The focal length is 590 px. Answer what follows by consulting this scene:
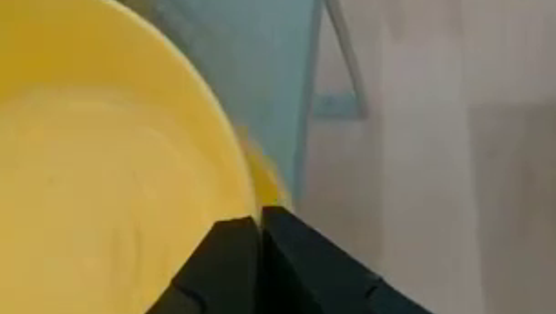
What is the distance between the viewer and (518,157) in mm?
324

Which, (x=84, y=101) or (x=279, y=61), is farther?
(x=279, y=61)

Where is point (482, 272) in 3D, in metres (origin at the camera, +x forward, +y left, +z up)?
(0.304, -0.097, -0.055)

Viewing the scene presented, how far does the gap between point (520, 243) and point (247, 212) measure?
0.236 m

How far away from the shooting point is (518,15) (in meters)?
0.359

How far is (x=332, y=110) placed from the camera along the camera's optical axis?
1.186 feet

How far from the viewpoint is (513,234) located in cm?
30.8

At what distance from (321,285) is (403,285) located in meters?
0.245

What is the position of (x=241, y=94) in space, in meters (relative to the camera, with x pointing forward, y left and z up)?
(0.219, 0.014, 0.023)

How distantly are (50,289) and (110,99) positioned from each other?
0.046 m

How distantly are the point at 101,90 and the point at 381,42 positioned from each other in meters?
0.275

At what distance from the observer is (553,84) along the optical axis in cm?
33.6

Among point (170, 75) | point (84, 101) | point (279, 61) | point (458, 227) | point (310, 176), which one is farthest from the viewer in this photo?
point (310, 176)

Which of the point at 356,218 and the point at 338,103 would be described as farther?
the point at 338,103

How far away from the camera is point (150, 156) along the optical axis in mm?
128

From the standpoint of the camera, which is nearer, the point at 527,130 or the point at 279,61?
the point at 279,61

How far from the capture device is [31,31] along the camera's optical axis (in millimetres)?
116

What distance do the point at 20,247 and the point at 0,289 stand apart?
11 millimetres

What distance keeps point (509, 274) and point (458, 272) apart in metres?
0.022

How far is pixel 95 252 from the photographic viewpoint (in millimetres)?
130

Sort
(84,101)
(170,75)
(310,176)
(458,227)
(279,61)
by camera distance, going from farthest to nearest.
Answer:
1. (310,176)
2. (458,227)
3. (279,61)
4. (84,101)
5. (170,75)

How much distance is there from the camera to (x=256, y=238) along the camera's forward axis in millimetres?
93

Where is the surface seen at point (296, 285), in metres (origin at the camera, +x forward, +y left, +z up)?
(0.078, -0.002, -0.017)
